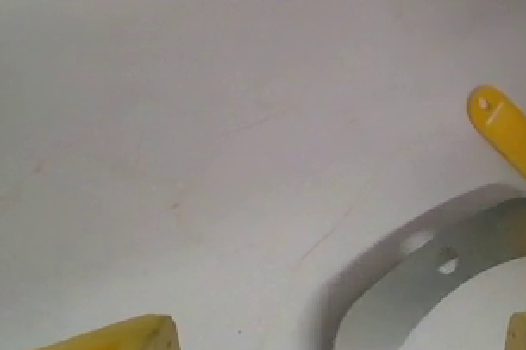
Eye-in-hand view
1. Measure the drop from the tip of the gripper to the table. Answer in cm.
about 12.4 centimetres
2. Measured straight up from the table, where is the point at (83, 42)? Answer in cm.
about 0.0 centimetres
